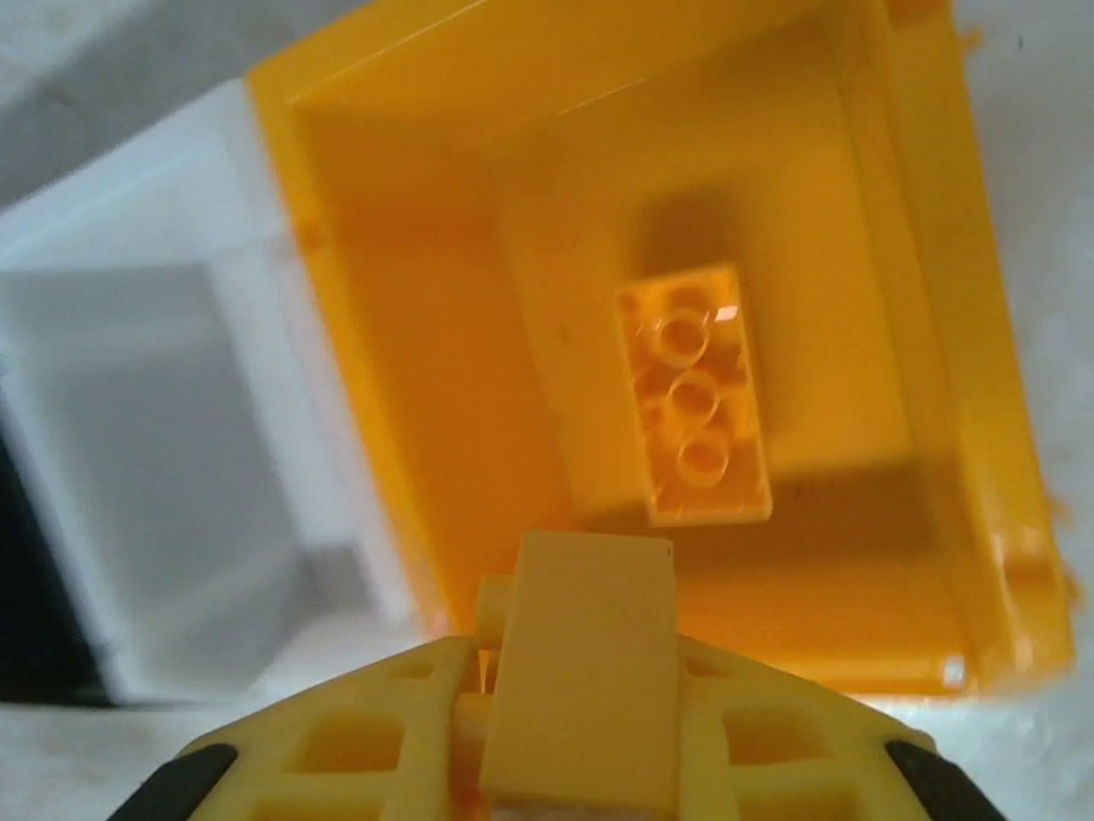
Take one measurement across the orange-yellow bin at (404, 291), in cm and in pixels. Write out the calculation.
Physical size ≈ 11.9 cm
Edge pixels: (352, 406), (1004, 292)
Apparent size = √((1004 - 352)² + (406 - 292)²) = 662 px
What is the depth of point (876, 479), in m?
0.18
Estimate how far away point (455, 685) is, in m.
0.07
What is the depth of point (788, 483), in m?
0.19
